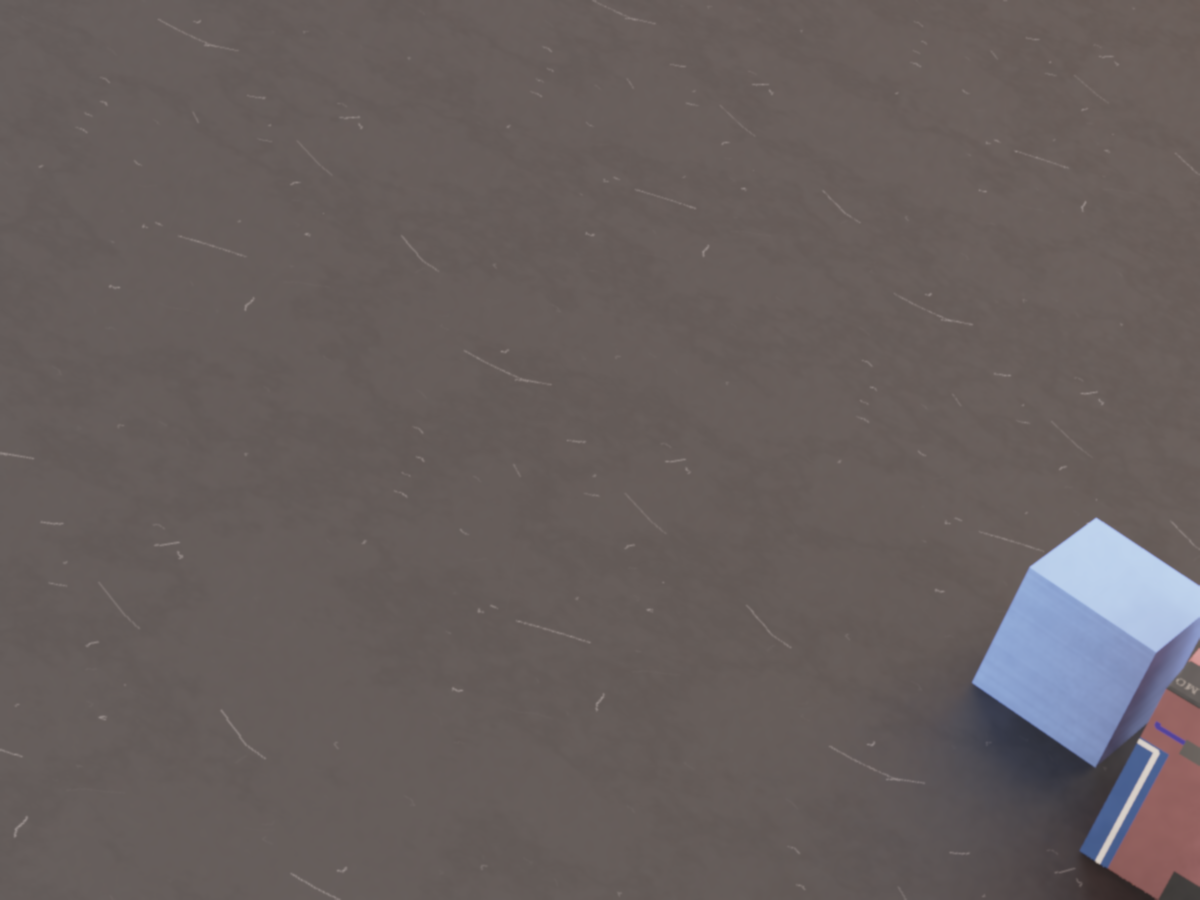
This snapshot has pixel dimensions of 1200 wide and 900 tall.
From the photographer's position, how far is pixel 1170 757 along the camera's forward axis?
4.012 feet

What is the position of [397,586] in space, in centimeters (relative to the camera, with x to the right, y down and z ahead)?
(-6.6, 4.4, 124.5)

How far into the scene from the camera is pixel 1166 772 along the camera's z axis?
1.225 meters

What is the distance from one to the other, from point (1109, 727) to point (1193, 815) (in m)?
0.068

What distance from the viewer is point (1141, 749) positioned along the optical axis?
1227 mm

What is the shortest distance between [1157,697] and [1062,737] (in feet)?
0.134

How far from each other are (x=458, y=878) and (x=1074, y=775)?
0.826 ft

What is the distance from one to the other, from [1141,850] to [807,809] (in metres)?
0.112

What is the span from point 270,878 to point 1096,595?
324 millimetres

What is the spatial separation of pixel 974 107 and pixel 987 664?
432 mm

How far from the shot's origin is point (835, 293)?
1.499 metres

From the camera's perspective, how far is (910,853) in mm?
1221

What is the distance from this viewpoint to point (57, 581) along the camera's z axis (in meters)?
1.188

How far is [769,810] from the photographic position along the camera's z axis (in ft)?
3.985

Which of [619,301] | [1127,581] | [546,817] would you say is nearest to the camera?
[546,817]

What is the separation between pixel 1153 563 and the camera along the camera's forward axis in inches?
51.69

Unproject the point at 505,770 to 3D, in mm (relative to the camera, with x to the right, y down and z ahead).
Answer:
(-29, 99, 1186)

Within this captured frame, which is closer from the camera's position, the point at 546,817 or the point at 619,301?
the point at 546,817

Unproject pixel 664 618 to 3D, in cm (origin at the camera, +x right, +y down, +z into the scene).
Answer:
(2.2, 5.6, 128.1)

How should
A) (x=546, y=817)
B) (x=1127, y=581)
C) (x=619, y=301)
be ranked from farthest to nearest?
(x=619, y=301), (x=1127, y=581), (x=546, y=817)

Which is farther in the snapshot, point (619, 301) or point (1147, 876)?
point (619, 301)

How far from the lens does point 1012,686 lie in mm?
1303

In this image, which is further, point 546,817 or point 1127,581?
point 1127,581
